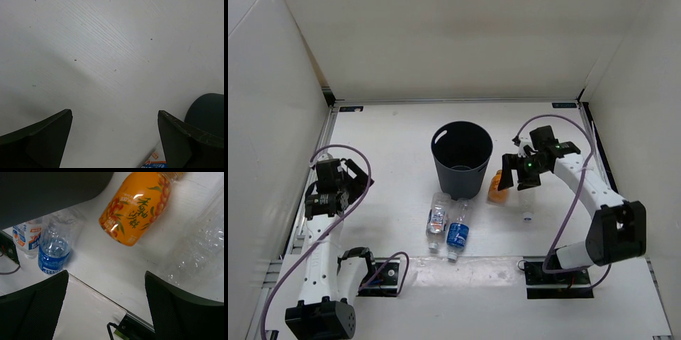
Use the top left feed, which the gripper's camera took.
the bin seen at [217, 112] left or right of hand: Right
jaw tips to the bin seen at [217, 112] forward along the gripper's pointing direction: 4 inches
